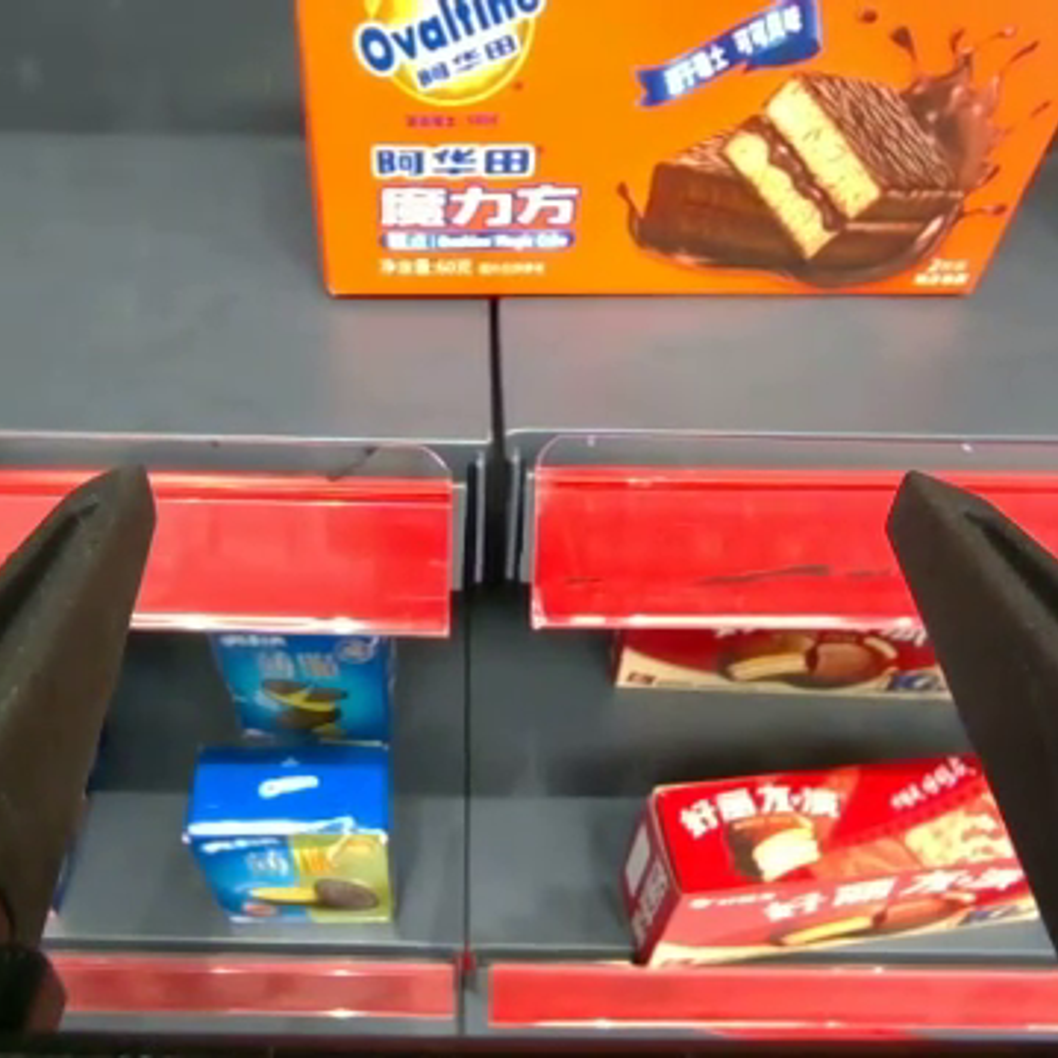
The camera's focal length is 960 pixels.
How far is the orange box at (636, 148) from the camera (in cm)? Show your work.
True size ≈ 17.9 cm
Edges: (312, 148), (1044, 148)
Size in pixels = 1044 - 312 = 732 px
Distance = focal length * true size / size in pixels = 960 * 17.9 / 732 = 23.5 cm
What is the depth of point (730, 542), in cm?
24.0
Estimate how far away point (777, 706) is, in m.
0.642
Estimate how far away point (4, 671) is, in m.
0.086
